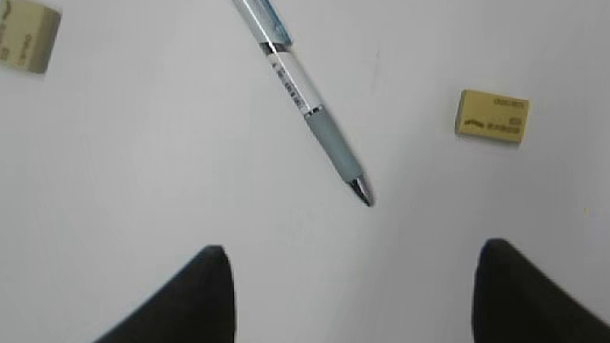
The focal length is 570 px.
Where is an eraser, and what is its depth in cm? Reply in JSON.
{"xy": [26, 26], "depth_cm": 26.3}
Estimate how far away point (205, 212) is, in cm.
28.3
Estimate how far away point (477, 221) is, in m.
0.291
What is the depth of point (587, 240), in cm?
29.4
